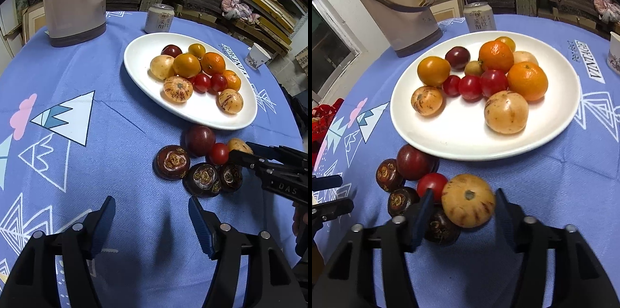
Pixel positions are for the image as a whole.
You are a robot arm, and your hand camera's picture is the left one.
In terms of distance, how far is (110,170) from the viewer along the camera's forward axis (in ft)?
0.539

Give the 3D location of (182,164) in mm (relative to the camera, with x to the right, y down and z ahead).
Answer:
(32, 12, 163)

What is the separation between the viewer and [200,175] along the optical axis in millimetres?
164

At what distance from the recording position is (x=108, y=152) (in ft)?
0.560

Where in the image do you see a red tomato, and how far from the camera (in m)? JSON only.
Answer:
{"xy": [218, 153], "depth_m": 0.172}

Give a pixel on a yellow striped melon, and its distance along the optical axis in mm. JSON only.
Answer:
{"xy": [238, 146], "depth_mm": 177}

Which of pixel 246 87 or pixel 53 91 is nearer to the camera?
pixel 53 91

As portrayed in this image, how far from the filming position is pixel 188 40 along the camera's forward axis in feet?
0.834

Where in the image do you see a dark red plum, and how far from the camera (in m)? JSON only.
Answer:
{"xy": [200, 140], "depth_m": 0.163}

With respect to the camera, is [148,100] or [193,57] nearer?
[193,57]

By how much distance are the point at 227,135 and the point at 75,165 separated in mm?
228

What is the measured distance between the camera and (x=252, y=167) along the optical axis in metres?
0.140

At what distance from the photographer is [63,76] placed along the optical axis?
0.196 meters

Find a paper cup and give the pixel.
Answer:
[258,55]

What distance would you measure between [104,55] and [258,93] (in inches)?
15.24

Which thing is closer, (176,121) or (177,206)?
(177,206)

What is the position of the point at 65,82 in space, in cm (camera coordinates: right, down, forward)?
(-14.9, -12.4, 19.3)

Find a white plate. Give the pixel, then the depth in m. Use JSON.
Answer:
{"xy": [142, 70], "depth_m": 0.211}

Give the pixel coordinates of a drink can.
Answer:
(160, 18)

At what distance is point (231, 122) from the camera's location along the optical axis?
0.687 ft

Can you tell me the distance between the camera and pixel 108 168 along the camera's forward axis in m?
0.164

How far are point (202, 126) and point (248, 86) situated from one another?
194mm

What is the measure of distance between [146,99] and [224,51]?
0.355m
